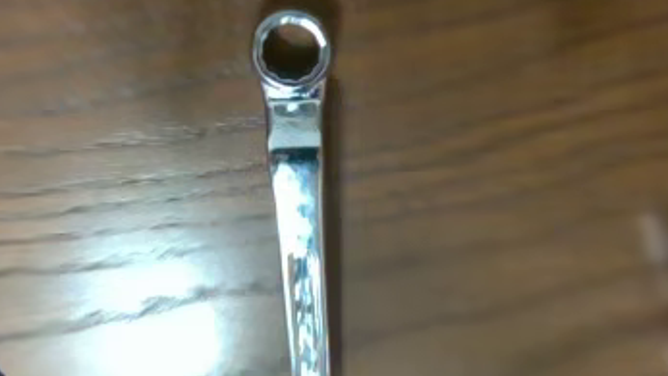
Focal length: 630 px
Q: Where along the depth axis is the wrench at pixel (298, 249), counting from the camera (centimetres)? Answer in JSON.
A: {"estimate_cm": 14.0}
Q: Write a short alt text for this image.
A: A shiny metal ring-ended tool lies on a wood-grain surface.
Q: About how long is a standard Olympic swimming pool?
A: 50 metres
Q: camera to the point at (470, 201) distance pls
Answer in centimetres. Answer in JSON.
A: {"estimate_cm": 14.2}
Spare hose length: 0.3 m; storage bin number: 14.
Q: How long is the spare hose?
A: The spare hose is 0.3 m long.
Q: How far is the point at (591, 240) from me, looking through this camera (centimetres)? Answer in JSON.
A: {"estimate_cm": 14.5}
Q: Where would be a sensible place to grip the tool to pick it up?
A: Around its shaft
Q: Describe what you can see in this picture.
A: A shiny silver wrench with a round ring end rests on a brown wood-grain surface, with a bright reflection at the lower left.
